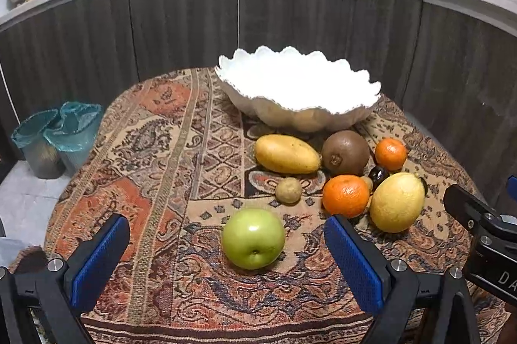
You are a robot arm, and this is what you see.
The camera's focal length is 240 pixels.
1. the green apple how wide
5cm.
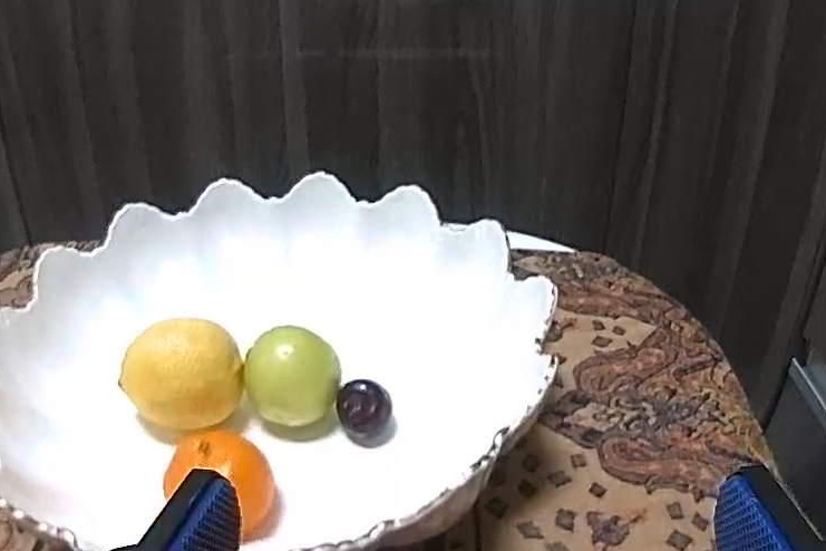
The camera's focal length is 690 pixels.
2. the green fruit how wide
5cm.
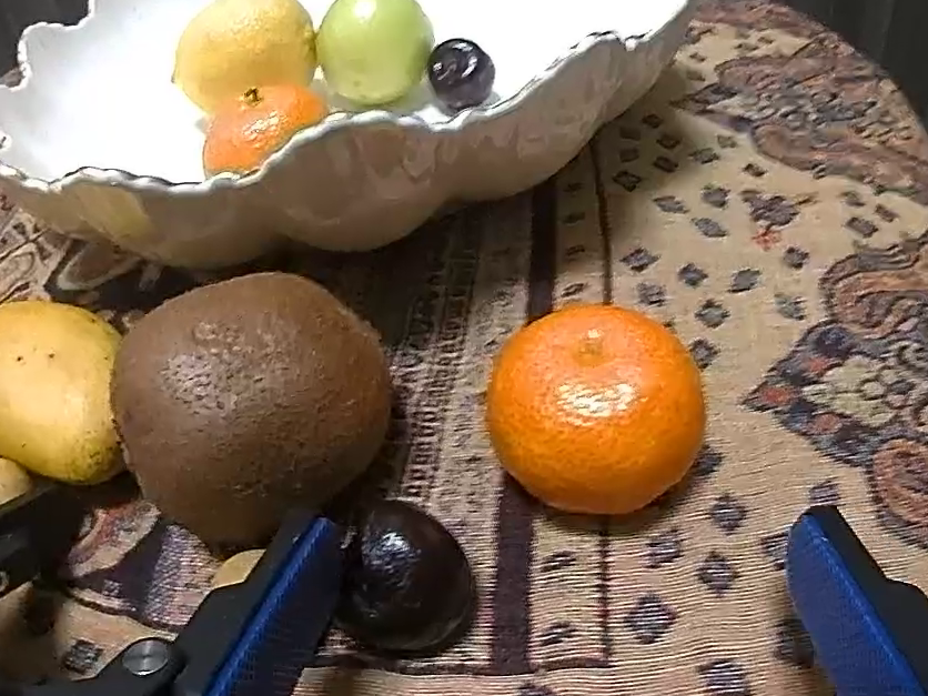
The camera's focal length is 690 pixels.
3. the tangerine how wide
4cm.
